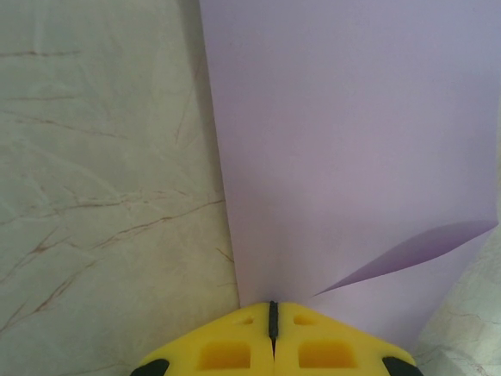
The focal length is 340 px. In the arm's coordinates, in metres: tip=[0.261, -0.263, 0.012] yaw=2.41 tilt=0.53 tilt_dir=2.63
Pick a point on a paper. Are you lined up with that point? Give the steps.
Paper: pixel (356, 93)
Going straight down, the gripper lands at: (271, 318)
Gap right in the image ~ 0.024 m
Gap up in the image ~ 0.060 m
Image right, in the arm's axes = (cos(yaw), sin(yaw)) = (cos(2.41), sin(2.41)) = (-0.744, 0.668)
Image up, in the arm's axes = (-sin(yaw), cos(yaw)) = (-0.668, -0.744)
Move = gap right * image right + gap up * image up = 0.024 * (-0.744, 0.668) + 0.060 * (-0.668, -0.744) = (-0.058, -0.029) m
Target = tip + move = (0.261, -0.263) + (-0.058, -0.029) = (0.203, -0.292) m
Distance to move = sqrt((-0.058)**2 + (-0.029)**2) = 0.065 m
Lined up (within 0.02 m)? 0.065 >= 0.02, so no
